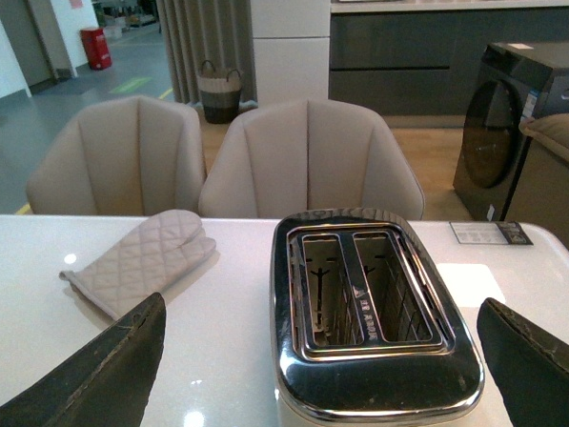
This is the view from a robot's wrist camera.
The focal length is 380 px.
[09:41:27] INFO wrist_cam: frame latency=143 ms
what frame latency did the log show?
the log shows a frame latency of 143 ms.
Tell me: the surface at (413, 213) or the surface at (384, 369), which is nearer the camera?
The surface at (384, 369) is the nearer one.
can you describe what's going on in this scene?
a shiny two-slot toaster sits on a white table, with a quilted oven mitt lying to its left and two beige padded chairs behind the table. further back there are cabinets, a curtain, a woven basket and a dark front-loading washer or dryer. dark gripper fingers poke in from both sides of the view.
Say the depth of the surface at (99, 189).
102.3 centimeters.
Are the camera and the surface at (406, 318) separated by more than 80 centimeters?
No.
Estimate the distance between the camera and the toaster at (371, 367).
Estimated at 26.4 centimeters.
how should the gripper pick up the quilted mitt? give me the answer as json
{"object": "quilted oven mitt", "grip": "pinch a fold of the fabric from above", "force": "gentle to moderate", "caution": "it's soft and lies flat, so lift slowly and check the fabric hasn't slipped"}
